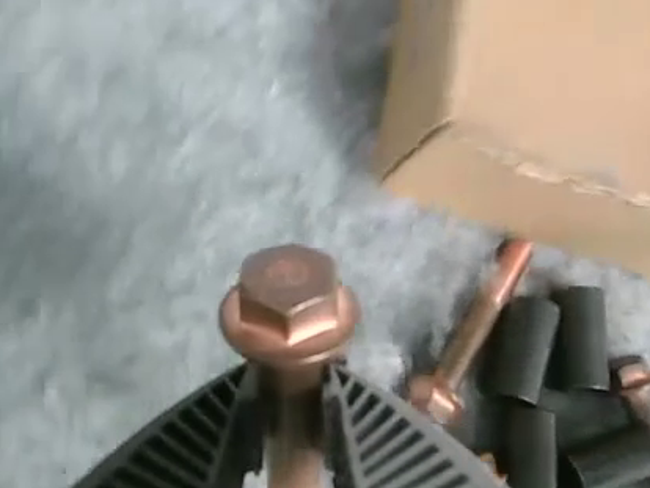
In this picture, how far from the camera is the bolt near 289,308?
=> approximately 106 mm
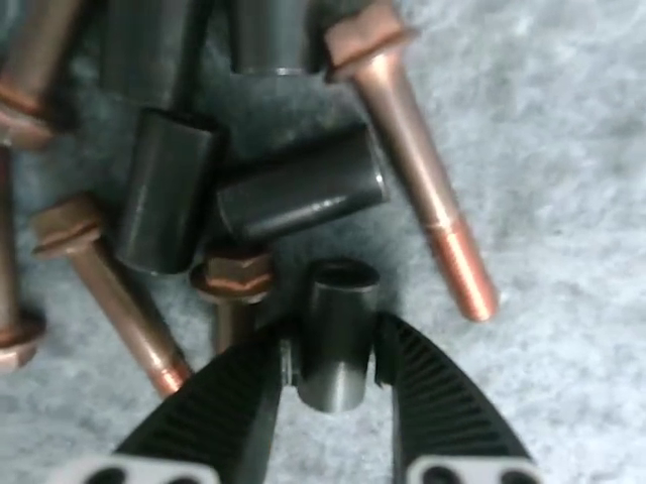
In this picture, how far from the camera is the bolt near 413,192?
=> approximately 115 mm
